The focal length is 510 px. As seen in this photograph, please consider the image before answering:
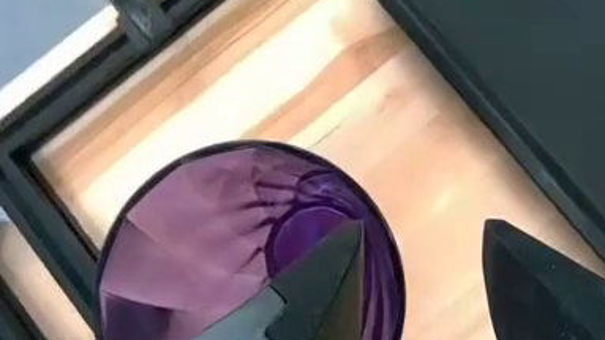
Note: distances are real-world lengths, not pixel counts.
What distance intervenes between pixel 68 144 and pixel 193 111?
7.8cm

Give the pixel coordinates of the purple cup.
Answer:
[245,255]

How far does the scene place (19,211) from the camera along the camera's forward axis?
31.5 centimetres

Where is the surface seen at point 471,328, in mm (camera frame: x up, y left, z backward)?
(-90, -96, -283)

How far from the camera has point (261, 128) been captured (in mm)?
313

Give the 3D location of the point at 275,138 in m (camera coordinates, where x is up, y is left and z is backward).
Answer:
(0.019, 0.015, -0.310)

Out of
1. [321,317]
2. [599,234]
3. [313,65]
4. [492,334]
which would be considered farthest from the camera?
[313,65]

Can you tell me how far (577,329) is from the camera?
2.44 inches

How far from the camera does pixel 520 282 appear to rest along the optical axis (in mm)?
80

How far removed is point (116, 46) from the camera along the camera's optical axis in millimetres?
316

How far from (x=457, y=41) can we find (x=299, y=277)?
25.4cm

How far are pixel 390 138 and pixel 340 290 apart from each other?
23.2 centimetres

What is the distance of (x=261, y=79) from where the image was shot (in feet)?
1.033

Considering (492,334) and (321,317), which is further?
(492,334)

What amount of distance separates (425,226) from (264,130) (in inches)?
4.37

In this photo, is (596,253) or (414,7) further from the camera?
(414,7)

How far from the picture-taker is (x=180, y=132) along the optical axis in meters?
0.321

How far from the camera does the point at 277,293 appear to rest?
0.074m
